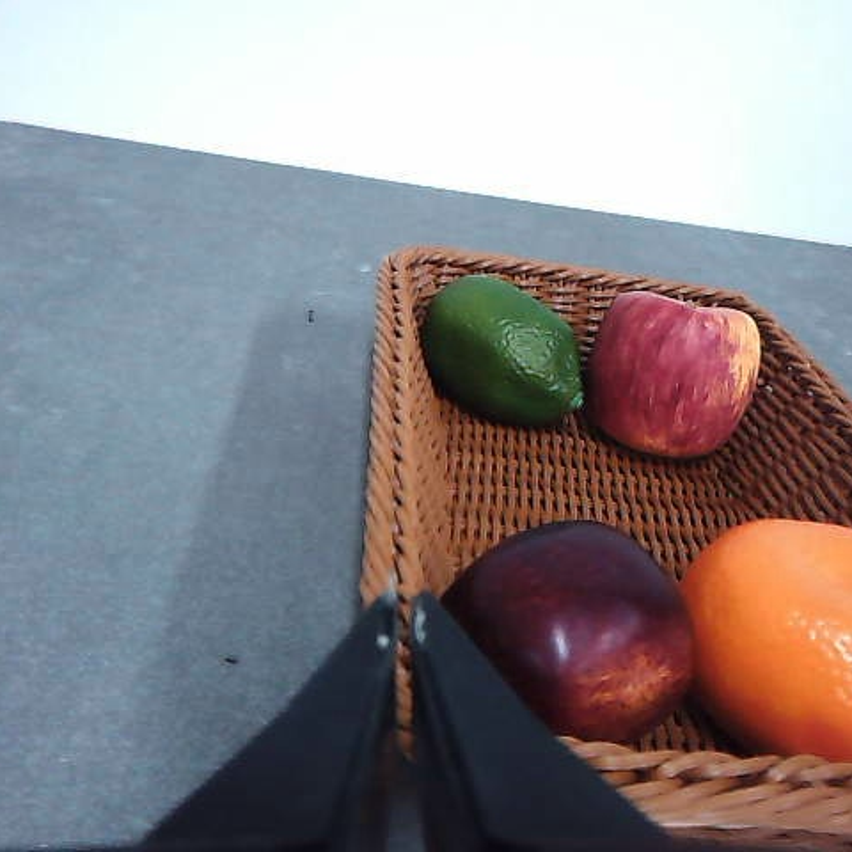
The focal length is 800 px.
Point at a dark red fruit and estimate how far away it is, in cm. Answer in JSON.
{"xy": [577, 627], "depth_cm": 19.8}
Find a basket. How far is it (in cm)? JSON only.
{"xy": [480, 476], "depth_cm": 33.9}
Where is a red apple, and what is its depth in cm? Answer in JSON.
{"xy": [675, 371], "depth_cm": 33.2}
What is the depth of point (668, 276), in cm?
61.2
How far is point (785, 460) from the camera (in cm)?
33.9
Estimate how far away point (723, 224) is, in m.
0.737
